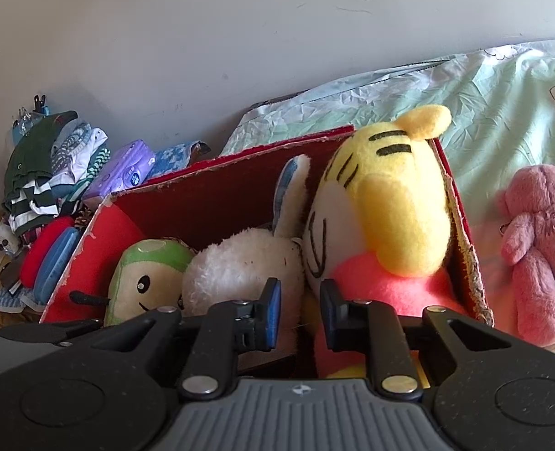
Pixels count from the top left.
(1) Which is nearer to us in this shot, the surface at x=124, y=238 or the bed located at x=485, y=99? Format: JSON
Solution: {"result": "surface at x=124, y=238"}
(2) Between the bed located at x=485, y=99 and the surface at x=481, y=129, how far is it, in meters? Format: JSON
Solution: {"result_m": 0.077}
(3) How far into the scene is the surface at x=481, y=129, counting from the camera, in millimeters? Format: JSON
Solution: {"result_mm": 355}
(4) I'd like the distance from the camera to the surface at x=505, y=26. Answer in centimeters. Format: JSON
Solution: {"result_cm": 42.8}
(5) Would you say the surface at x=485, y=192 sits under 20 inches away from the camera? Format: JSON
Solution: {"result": true}
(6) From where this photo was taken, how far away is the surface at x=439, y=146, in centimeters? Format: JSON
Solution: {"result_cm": 17.8}
